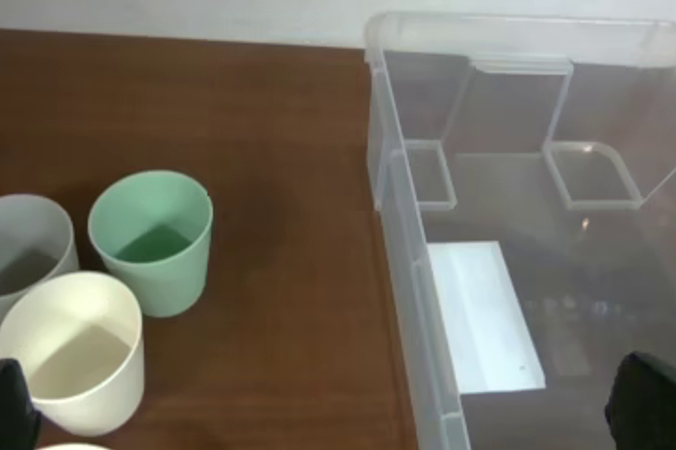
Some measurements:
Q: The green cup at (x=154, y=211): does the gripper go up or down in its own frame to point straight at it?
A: It's down in the gripper's frame.
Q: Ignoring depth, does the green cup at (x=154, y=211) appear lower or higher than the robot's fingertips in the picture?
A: The green cup at (x=154, y=211) is higher in the picture.
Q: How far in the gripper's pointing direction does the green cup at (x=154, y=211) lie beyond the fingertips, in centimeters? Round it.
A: 30 centimeters forward.
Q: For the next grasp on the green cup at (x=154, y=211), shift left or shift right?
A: The green cup at (x=154, y=211)? left.
